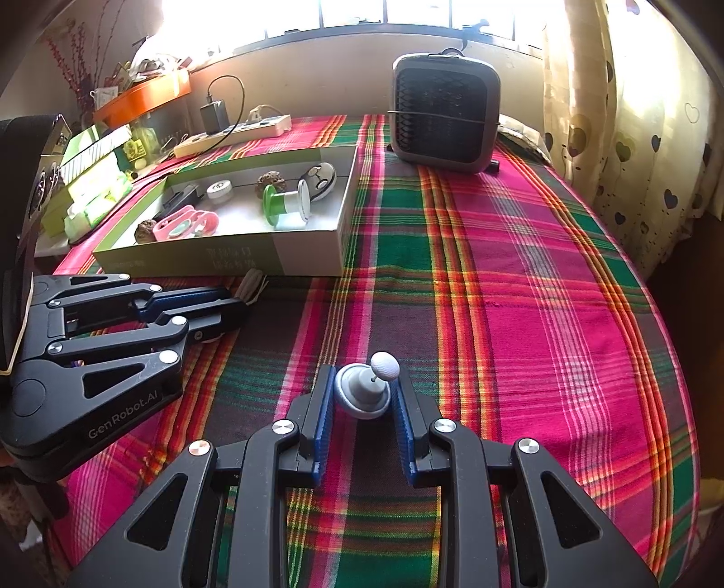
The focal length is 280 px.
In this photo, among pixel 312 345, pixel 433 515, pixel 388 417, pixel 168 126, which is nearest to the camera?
pixel 433 515

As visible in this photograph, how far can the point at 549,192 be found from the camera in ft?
0.82

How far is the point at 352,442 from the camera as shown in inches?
4.33

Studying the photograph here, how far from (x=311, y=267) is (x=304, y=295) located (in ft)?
0.06

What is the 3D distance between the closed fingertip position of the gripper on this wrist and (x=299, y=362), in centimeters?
3.3

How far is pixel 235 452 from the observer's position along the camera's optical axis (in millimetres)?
69

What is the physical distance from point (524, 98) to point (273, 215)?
23.76 inches

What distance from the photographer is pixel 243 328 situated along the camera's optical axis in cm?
15.2

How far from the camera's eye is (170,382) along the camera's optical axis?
85 millimetres

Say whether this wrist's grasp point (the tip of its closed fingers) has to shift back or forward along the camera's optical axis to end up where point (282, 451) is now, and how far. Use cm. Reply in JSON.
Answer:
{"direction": "back", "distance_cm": 5.8}

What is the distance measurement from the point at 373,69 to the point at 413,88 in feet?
1.19

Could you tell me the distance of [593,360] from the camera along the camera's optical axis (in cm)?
12.1

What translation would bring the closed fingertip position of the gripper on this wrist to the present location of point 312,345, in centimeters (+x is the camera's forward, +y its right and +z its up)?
(1.3, -2.6, 1.5)

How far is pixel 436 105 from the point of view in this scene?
216 mm

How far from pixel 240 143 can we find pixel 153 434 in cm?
48.1

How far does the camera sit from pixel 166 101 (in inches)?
15.52

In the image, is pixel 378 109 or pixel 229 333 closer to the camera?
pixel 229 333

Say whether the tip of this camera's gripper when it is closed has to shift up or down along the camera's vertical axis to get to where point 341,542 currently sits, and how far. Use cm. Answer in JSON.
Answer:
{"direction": "down", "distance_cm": 5.9}

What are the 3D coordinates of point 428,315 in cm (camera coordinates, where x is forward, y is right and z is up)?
(15.2, 3.8, -0.6)

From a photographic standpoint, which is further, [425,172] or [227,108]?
[227,108]

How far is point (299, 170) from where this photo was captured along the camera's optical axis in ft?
0.83

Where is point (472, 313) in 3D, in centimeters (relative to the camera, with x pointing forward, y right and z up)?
(15.0, 6.4, -0.6)

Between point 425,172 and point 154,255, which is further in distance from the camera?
point 425,172

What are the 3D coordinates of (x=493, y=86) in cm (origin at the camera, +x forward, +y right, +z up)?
(18.0, 12.6, 20.5)

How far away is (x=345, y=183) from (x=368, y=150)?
0.338 feet

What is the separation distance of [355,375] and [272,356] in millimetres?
54

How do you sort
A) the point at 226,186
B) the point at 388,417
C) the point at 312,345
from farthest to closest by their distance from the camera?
the point at 226,186 → the point at 312,345 → the point at 388,417
